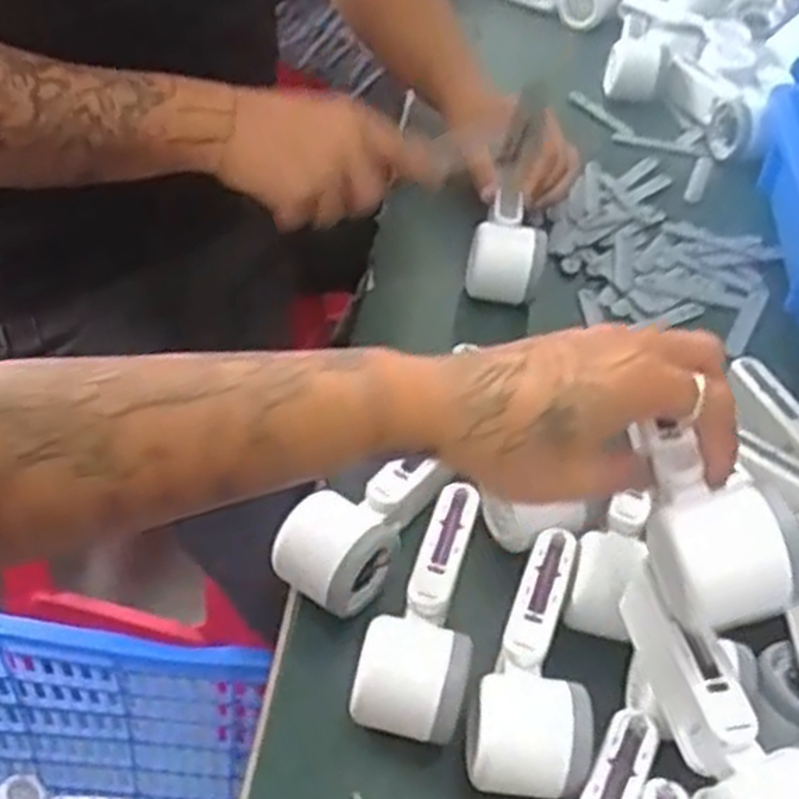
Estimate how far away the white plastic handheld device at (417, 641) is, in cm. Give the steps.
Edge pixels: (458, 483), (397, 739)
True span ≈ 14.6 cm
Apparent span = √((458 − 397)² + (739 − 483)²) = 263 px
Focal length ≈ 1000 px
Depth = focal length × true span / apparent span = 1000 × 14.6 / 263 = 55.5 cm
